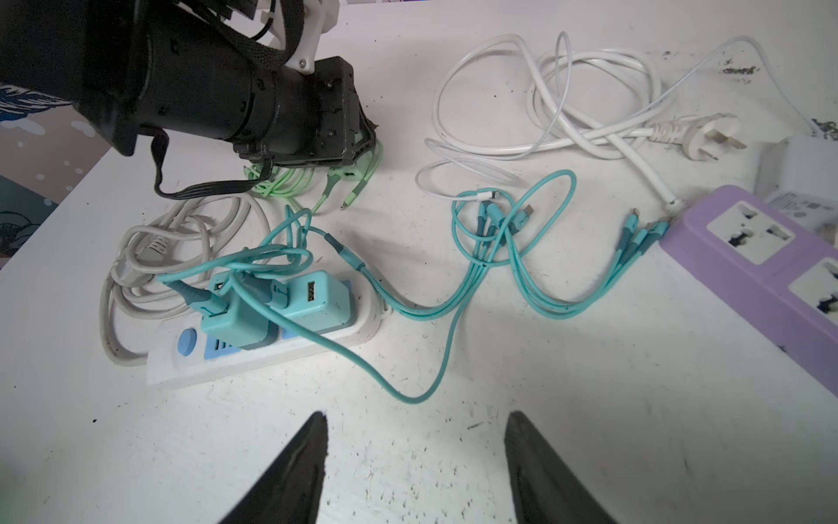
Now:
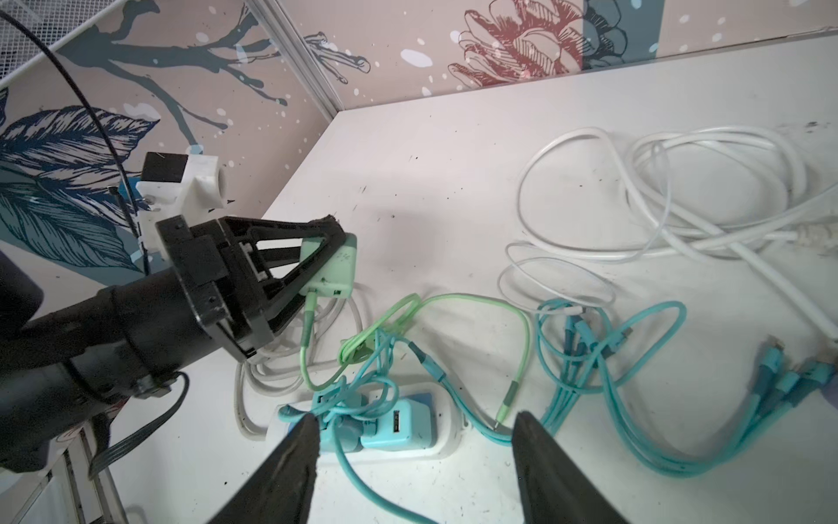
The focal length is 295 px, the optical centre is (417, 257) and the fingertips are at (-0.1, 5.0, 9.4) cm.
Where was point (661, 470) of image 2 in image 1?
[551, 315]
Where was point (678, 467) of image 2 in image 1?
[565, 310]
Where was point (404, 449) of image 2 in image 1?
[321, 327]
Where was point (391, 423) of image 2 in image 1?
[305, 293]
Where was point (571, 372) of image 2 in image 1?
[482, 251]
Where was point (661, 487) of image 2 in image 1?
[550, 329]
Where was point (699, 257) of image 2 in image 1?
[587, 145]
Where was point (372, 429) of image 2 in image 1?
[283, 300]
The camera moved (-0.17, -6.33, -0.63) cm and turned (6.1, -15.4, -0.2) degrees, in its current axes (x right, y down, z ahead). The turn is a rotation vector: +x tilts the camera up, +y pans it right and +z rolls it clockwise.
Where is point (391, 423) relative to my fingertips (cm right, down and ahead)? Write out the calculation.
In image 1: (305, 293)
Lens distortion: small, but non-square pixels can throw off triangulation
Depth ~ 19.8 cm
Right of the camera ~ -1.8 cm
Down from the camera ~ 10.4 cm
From the fingertips = (right, down, depth) - fingertips = (-1.8, 10.4, 19.8) - (-0.1, 5.0, 9.4) = (-1.7, 5.4, 10.4) cm
Between the fingers? no
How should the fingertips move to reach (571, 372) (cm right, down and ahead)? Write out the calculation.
In image 1: (482, 251)
Lens distortion: small, but non-square pixels can throw off triangulation
Depth ~ 23.3 cm
Right of the camera ~ 12.2 cm
Down from the camera ~ 8.5 cm
From the fingertips = (right, down, depth) - fingertips = (12.2, 8.5, 23.3) - (-0.1, 5.0, 9.4) = (12.3, 3.5, 13.9) cm
Between the fingers? no
